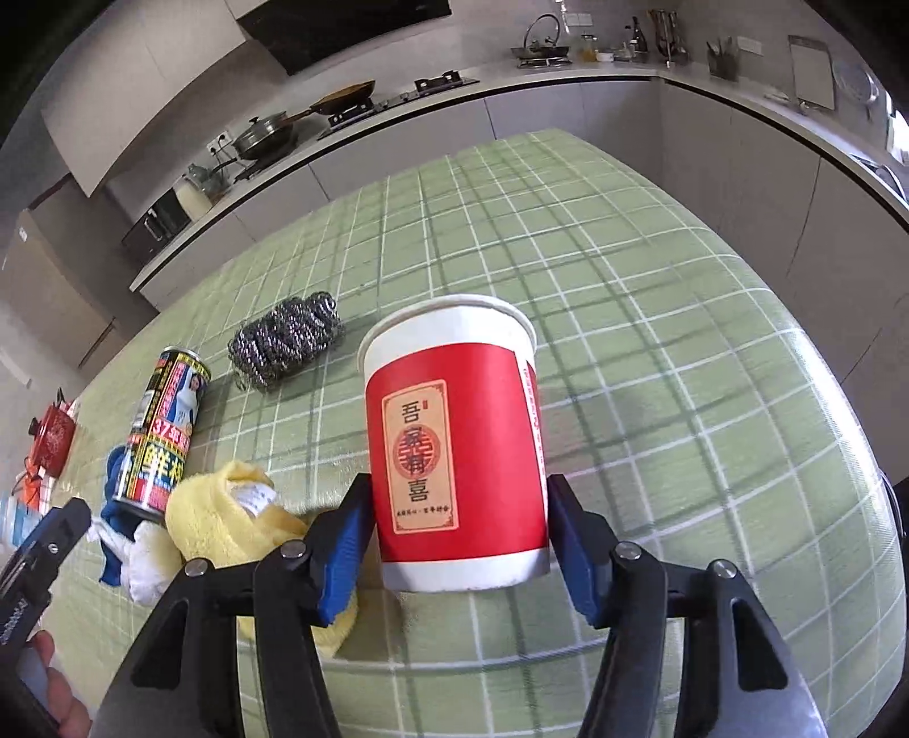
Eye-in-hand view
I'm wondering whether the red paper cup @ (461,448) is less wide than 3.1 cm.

No.

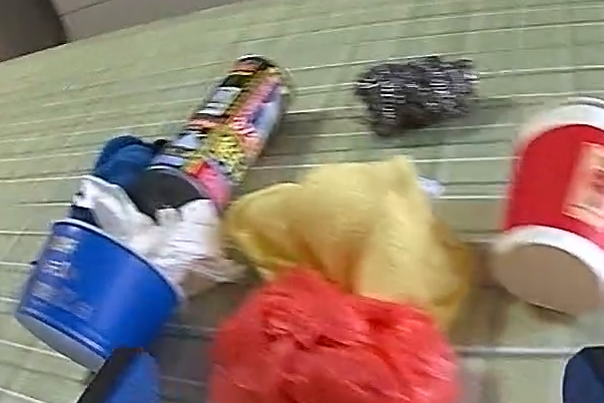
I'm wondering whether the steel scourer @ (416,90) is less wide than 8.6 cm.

Yes.

